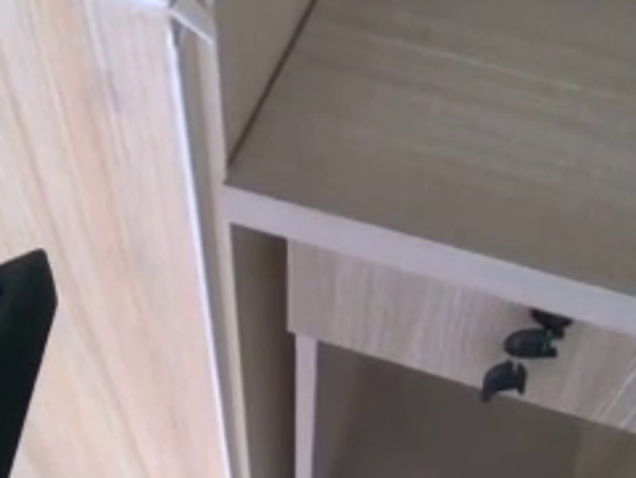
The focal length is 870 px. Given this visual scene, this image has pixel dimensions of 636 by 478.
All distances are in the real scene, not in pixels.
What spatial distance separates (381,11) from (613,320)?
22.1cm

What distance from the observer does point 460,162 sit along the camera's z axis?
1.466 feet

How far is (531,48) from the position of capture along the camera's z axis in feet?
1.64

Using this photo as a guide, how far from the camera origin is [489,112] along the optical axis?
468mm

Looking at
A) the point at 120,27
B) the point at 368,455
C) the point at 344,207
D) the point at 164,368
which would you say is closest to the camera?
the point at 120,27

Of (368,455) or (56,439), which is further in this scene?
(368,455)

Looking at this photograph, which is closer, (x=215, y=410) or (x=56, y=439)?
(x=215, y=410)

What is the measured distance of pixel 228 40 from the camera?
1.287 feet

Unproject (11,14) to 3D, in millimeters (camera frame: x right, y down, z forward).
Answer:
(-128, -93, 373)

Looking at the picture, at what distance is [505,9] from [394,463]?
56.7 centimetres

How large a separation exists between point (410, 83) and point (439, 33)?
4.5cm

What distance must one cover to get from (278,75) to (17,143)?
0.14 m

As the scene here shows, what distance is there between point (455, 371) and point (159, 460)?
12.53 inches

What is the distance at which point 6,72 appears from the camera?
402 mm

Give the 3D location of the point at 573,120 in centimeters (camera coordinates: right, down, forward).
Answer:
(13.7, -6.1, 46.8)

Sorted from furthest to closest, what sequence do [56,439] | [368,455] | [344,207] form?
1. [368,455]
2. [56,439]
3. [344,207]

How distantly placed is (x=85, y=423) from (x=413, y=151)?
0.40 meters

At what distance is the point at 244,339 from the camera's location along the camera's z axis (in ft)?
1.80

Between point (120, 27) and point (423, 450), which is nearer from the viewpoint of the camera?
point (120, 27)

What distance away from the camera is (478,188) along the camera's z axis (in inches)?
17.17

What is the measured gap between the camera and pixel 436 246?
16.40 inches

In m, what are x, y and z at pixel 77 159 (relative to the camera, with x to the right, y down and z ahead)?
(-0.118, -0.038, 0.436)

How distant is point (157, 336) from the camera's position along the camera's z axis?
1.817 ft
